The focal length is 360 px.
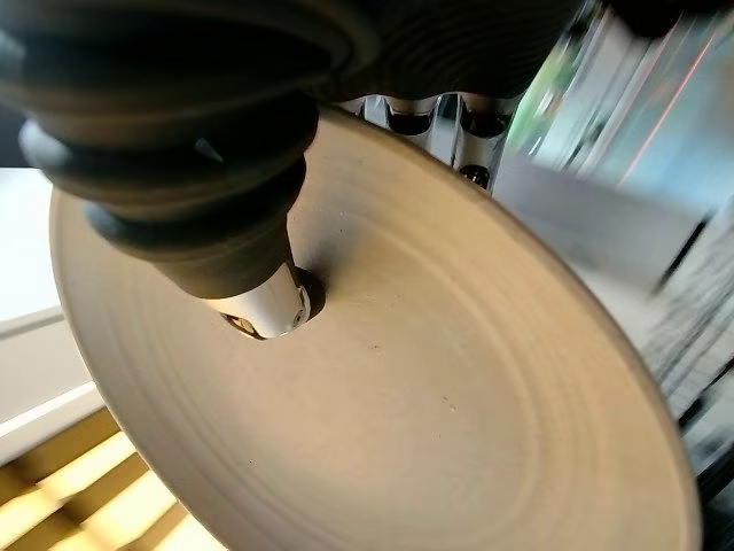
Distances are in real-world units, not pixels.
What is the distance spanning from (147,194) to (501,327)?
0.263 feet

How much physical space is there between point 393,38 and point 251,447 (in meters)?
0.186

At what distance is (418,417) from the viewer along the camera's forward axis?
0.136 metres

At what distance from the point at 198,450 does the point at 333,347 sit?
114mm

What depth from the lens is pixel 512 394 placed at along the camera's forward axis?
0.342 feet

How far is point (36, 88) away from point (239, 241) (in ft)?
0.106

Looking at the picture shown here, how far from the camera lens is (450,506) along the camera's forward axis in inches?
5.53

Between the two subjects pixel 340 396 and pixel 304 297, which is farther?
pixel 340 396

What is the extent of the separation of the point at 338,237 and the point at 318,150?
2.5cm

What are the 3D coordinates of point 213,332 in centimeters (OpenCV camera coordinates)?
(-6.1, 1.7, 16.4)

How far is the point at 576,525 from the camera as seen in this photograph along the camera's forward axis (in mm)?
107

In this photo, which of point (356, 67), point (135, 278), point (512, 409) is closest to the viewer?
point (356, 67)

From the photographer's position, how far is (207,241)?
6.2cm

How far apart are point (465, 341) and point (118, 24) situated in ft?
0.317

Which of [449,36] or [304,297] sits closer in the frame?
[449,36]

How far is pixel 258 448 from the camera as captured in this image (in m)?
0.189

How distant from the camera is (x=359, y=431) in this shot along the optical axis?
15.4cm

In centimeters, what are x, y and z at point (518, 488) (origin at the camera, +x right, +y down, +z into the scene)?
(5.5, 6.3, 11.9)

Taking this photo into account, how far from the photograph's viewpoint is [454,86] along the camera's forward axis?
0.087 m

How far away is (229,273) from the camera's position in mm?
74

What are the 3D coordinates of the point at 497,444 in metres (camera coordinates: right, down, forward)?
(0.048, 0.049, 0.118)

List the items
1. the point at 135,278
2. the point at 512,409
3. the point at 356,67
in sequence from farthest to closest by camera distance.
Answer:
the point at 135,278 → the point at 512,409 → the point at 356,67

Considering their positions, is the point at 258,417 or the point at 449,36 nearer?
the point at 449,36
